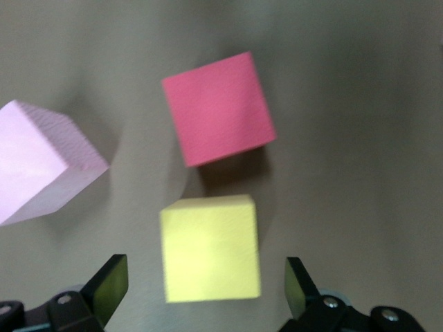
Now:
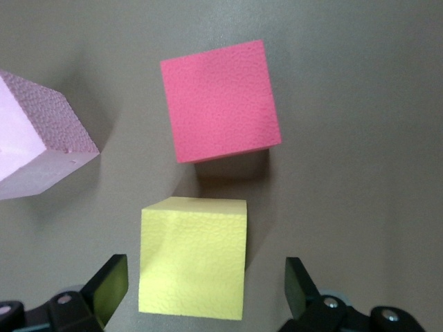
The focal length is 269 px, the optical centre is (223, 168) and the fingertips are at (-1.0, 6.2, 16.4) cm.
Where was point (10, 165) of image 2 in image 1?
[35, 186]
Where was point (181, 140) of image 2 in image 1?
[187, 146]
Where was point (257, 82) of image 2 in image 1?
[249, 89]
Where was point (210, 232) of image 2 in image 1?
[222, 224]
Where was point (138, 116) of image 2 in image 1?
[140, 130]
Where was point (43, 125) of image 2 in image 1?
[60, 146]
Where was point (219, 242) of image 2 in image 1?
[230, 232]
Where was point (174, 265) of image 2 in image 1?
[193, 257]
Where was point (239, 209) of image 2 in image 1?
[245, 201]
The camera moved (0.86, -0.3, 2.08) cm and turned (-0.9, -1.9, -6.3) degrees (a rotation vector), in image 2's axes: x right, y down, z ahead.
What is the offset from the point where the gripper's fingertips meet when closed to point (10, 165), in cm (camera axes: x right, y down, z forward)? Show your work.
Match in image 1: (35, 186)
Lens distortion: small
Without the rotation = (35, 186) rotated by (0.9, 1.9, 6.3) degrees = (47, 162)
Shift in x = 47 − 10 = 37 px
Pixels from centre = 47 − 223 = -176 px
Depth = (focal length × move right − pixels from centre × move ahead) / shift = (269 × 0.86 − (-176) × 2.08) / 37 = (231.34 − (-366.08)) / 37 = 597.42 / 37 = 16.1 cm
Right of the camera ≈ -12.9 cm
Down from the camera ≈ -0.2 cm
Offset = (right, down, depth) − fingertips = (-12.9, -0.2, 16.1) − (-1.0, 6.2, 16.4) = (-11.9, -6.4, -0.3) cm
Is that point where the fingertips would close? no
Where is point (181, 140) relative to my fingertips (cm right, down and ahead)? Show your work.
Match in image 1: (187, 146)
Lens distortion: small
Without the rotation = (187, 146) rotated by (0.9, 1.9, 6.3) degrees = (199, 139)
Shift in x = 199 − 181 = 18 px
Pixels from centre = 199 − 223 = -24 px
Depth = (focal length × move right − pixels from centre × move ahead) / shift = (269 × 0.86 − (-24) × 2.08) / 18 = (231.34 − (-49.92)) / 18 = 281.26 / 18 = 15.6 cm
Right of the camera = (x − centre x) × depth / focal length = (181 − 223) × 15.6 / 269 = -2.4 cm
Down from the camera = (y − centre y) × depth / focal length = (140 − 168) × 15.6 / 269 = -1.6 cm
Offset = (right, down, depth) − fingertips = (-2.4, -1.6, 15.6) − (-1.0, 6.2, 16.4) = (-1.4, -7.8, -0.8) cm
Is that point where the fingertips would close? no
